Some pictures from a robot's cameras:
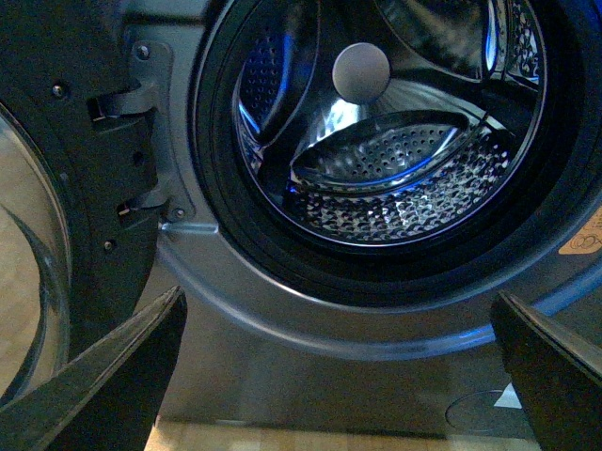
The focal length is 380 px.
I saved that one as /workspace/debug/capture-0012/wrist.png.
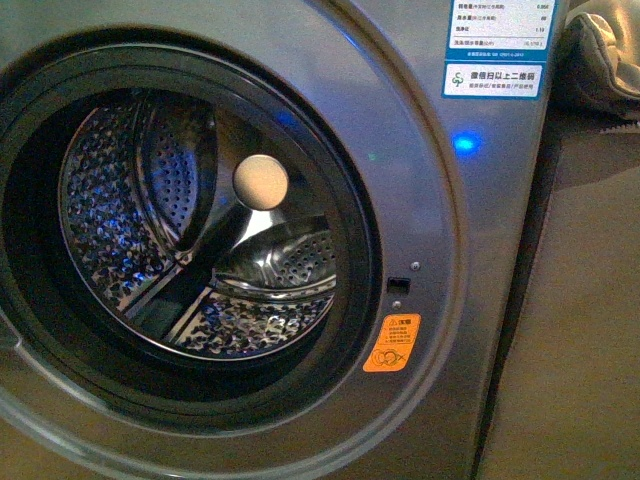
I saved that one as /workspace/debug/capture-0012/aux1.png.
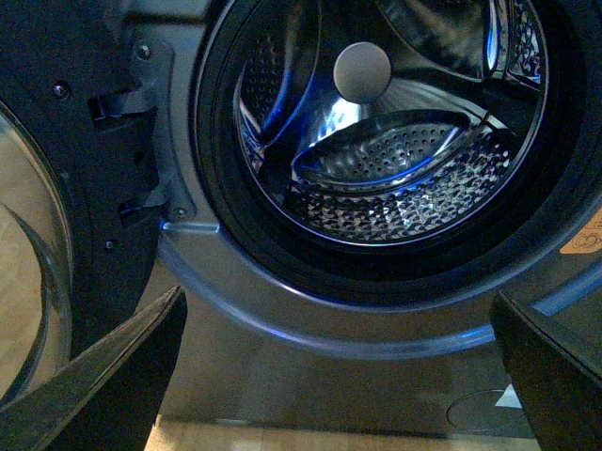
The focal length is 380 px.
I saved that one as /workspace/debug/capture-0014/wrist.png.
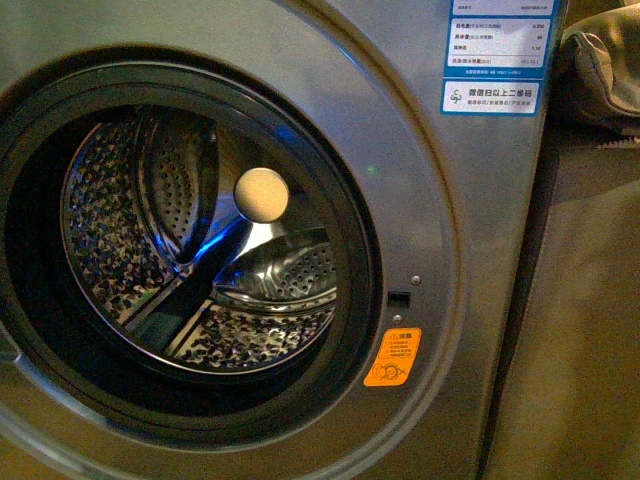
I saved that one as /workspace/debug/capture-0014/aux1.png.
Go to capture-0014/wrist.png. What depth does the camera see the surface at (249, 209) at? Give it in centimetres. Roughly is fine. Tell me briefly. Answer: 39 cm from the camera.
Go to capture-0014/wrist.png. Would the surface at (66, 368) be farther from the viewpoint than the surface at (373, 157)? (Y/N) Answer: N.
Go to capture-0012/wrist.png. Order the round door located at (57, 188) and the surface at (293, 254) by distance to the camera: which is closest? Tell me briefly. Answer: Going with the round door located at (57, 188).
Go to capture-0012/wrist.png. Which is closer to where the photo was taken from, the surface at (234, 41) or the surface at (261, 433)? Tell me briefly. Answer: Going with the surface at (234, 41).
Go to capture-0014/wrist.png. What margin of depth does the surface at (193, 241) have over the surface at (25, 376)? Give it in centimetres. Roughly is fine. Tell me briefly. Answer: Close to 15 cm.
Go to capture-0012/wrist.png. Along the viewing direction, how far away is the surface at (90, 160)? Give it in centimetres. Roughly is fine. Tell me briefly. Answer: The surface at (90, 160) sits about 26 cm away.
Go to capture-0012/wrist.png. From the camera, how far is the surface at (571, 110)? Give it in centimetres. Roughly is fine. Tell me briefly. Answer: 33 cm or so.
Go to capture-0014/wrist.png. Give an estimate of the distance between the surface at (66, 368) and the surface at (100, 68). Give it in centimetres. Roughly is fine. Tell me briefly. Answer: Best guess: 24 cm.
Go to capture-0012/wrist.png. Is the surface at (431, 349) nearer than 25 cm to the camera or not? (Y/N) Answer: N.
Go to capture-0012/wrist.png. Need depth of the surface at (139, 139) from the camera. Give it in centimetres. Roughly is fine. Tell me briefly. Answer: The depth is 29 cm.
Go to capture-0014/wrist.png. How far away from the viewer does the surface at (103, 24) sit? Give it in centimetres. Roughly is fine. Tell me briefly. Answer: That's 25 cm.
